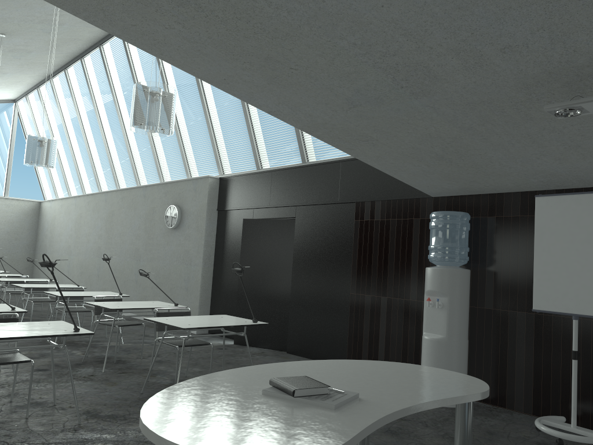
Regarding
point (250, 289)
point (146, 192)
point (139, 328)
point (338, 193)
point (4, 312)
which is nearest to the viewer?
point (4, 312)

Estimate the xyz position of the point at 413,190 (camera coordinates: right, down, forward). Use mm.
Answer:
(1284, -346, 5622)

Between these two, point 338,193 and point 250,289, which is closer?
point 338,193

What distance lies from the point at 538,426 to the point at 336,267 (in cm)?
296

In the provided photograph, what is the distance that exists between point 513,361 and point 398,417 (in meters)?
3.33

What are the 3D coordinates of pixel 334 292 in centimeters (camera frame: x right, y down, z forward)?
(47, 86, 635)

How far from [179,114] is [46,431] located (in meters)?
6.34

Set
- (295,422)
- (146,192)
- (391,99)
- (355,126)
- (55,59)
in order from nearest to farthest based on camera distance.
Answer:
(295,422), (391,99), (355,126), (146,192), (55,59)

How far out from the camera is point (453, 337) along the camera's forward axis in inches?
184

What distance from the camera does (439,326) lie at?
4754mm

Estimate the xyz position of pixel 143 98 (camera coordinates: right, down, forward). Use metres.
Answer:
(-1.23, -0.99, 4.12)

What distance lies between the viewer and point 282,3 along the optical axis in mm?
2532

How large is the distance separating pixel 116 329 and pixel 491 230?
596cm

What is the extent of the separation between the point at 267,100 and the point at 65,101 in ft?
33.4

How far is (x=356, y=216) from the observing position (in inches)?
243

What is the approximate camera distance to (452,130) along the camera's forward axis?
3.65 metres

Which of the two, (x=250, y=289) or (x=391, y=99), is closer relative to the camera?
(x=391, y=99)

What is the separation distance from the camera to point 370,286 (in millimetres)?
5920

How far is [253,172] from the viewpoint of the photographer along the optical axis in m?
7.77

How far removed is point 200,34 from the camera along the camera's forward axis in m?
2.95

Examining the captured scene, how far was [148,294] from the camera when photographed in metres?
9.38

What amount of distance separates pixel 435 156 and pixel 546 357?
2017 mm

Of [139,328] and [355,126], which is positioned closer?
[355,126]
